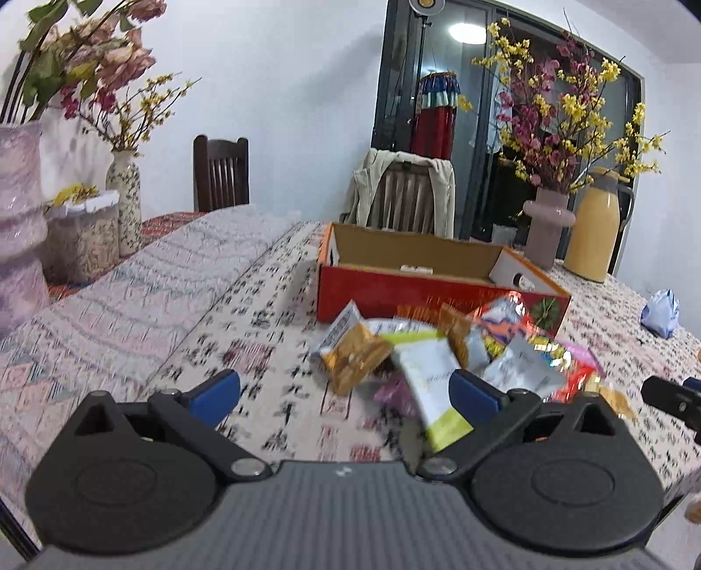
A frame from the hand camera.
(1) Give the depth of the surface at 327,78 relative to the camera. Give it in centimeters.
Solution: 175
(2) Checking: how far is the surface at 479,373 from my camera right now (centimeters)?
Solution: 25
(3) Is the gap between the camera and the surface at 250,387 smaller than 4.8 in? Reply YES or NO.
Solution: NO
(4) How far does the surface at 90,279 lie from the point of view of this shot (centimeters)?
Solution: 38
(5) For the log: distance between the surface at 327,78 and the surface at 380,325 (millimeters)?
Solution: 1977
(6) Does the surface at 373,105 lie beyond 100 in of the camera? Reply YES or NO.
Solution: NO
